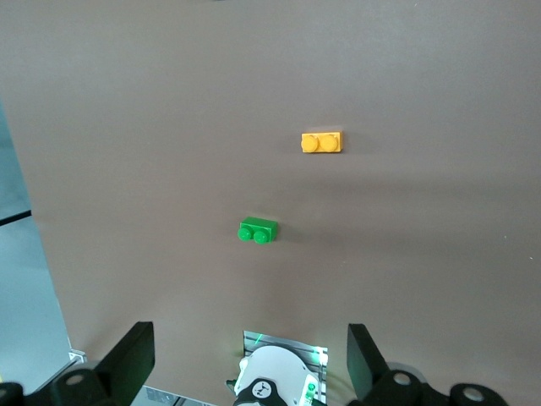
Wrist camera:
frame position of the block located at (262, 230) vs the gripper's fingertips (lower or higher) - Higher.
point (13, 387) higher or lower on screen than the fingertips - Lower.
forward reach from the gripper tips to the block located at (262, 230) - 441 mm.
